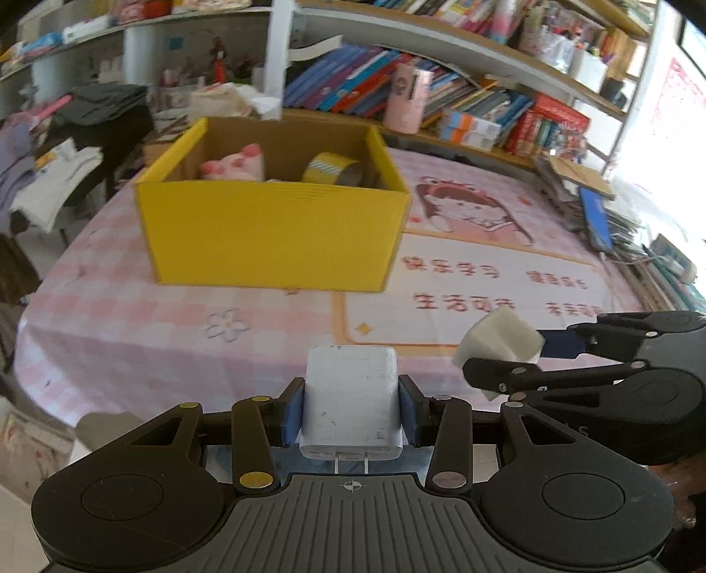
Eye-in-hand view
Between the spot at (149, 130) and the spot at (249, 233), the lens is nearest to the spot at (249, 233).
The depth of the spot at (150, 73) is 0.632 metres.
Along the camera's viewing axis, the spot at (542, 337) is 0.192 metres out.
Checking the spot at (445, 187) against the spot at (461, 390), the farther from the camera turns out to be the spot at (445, 187).
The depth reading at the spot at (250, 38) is 0.686 metres.
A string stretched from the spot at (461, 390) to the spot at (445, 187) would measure 0.444 metres.
